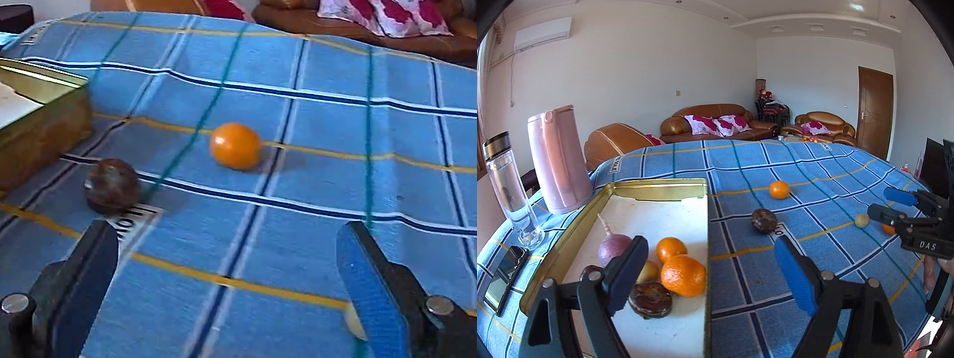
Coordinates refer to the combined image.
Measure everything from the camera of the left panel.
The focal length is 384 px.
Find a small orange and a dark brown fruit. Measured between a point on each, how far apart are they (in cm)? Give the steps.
Small orange: pixel (235, 145), depth ≈ 29.3 cm
Dark brown fruit: pixel (112, 185), depth ≈ 24.5 cm
Difference across the image ≈ 8.7 cm
Depth difference = 29.3 − 24.5 = 4.8 cm
Total distance = √(difference across the image² + depth difference²) = √(8.7² + 4.8²) = 9.9 cm
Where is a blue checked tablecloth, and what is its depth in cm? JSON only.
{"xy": [406, 171], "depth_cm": 28.9}
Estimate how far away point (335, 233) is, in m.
0.236
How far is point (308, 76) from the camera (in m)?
0.394
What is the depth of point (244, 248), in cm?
22.4
